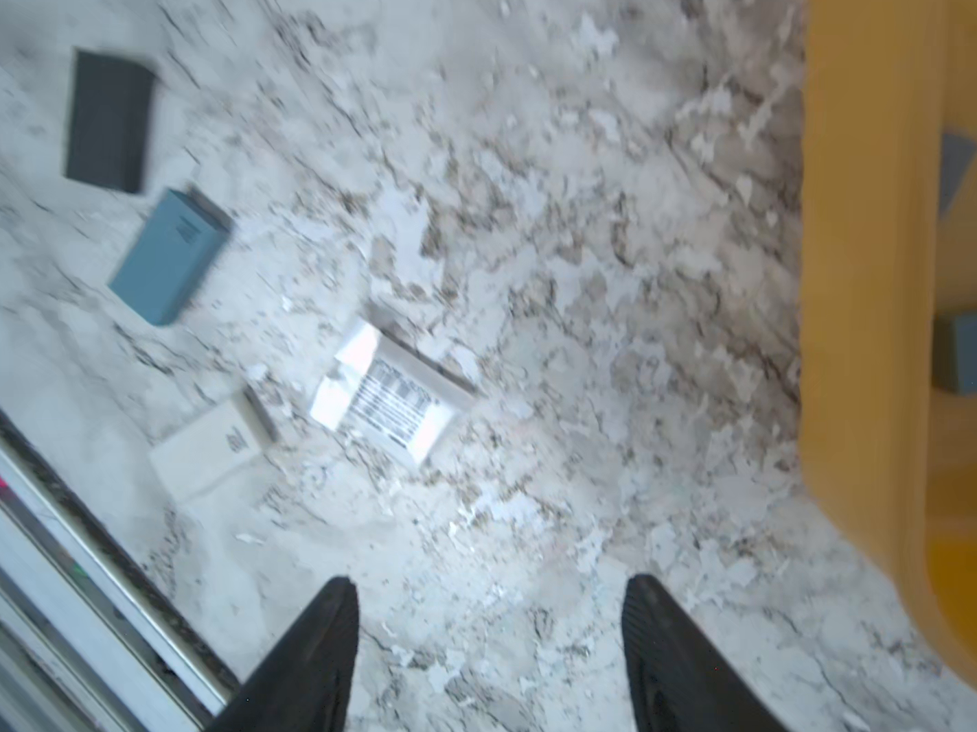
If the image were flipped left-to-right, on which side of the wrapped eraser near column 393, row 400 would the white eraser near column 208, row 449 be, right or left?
right

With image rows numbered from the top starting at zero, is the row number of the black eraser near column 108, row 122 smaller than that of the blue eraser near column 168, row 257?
yes

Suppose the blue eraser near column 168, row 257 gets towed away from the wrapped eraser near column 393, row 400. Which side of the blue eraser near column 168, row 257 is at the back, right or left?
right

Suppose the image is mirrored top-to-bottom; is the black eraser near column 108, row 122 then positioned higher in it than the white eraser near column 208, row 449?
no

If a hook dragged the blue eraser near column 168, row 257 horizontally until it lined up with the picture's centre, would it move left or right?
right

